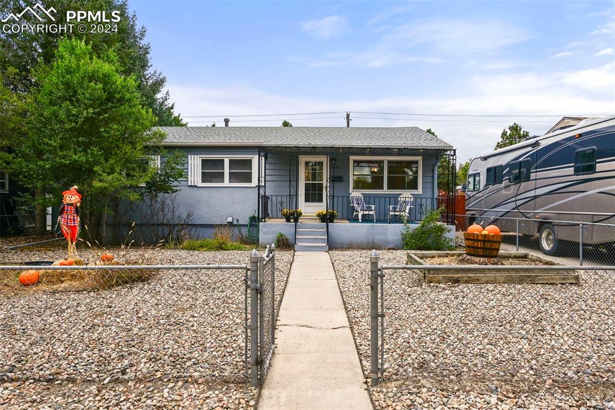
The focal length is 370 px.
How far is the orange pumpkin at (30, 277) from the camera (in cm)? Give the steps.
Edges: (18, 277), (39, 277)
Physical size ≈ 34.3 cm
Size in the image = 39 - 18 = 21 px
Distance from the camera = focal length × physical size / size in the image = 370 × 34.3 / 21 = 604.3 cm
